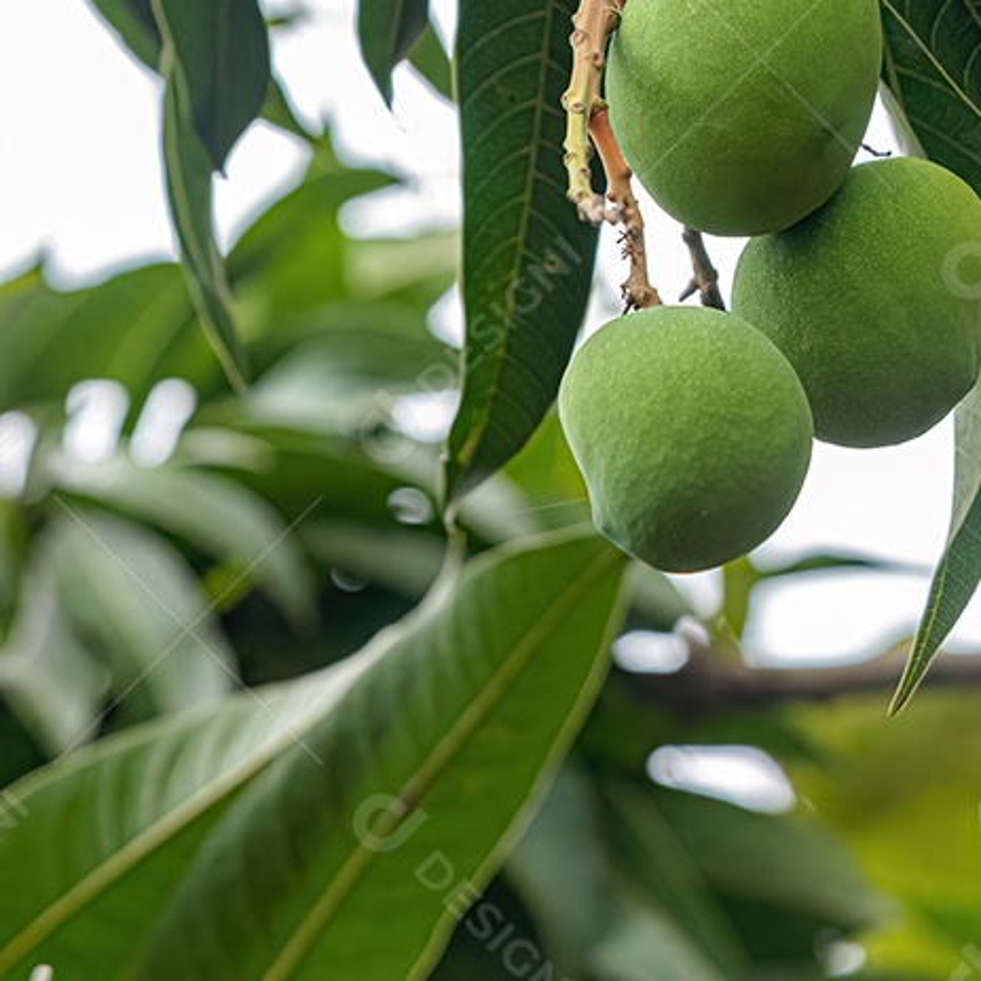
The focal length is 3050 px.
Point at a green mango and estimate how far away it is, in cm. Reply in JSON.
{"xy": [880, 299], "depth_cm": 71.6}
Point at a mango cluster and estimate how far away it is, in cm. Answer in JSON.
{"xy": [810, 254], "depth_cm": 73.3}
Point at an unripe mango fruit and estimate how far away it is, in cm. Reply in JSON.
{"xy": [747, 68], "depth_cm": 69.2}
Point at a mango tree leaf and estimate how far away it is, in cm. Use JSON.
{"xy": [521, 89], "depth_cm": 86.6}
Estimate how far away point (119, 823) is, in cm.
116.2
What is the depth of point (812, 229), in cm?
73.8
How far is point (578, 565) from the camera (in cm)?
114.6
